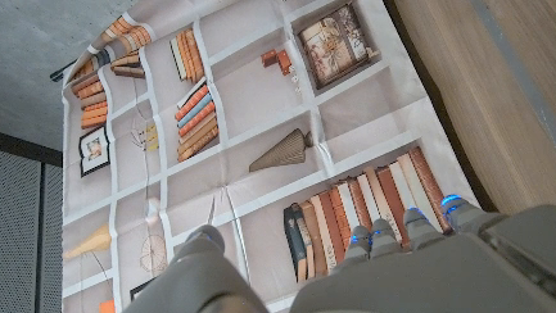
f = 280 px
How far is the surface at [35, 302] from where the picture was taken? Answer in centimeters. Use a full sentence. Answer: Looking through the camera, the surface at [35, 302] is about 121.0 cm away.
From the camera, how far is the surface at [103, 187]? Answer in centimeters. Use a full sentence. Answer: In camera coordinates, the surface at [103, 187] has a depth of 72.3 cm.
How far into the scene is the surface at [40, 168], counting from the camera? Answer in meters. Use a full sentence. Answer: Measured from the camera, the surface at [40, 168] is 1.427 m away.
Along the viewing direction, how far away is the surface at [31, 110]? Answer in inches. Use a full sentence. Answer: The surface at [31, 110] has a depth from the camera of 50.4 in.
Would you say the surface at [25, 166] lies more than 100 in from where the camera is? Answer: No.
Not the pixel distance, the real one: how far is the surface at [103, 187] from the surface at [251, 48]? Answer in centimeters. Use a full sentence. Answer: The Euclidean distance from the surface at [103, 187] to the surface at [251, 48] measures 46.3 cm.
